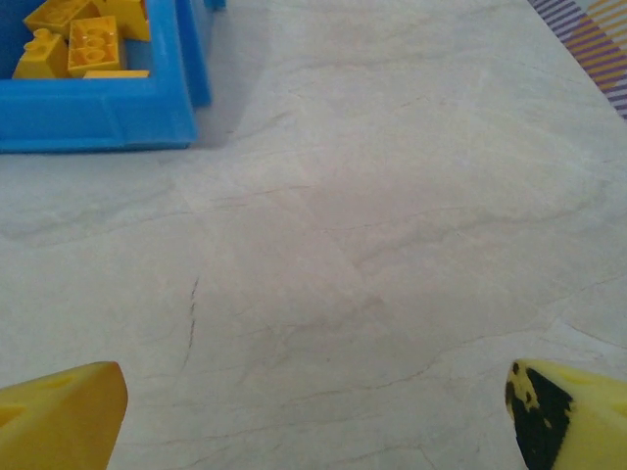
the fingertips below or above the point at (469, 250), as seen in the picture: below
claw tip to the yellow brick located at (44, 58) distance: 274mm
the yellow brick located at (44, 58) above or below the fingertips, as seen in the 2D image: above
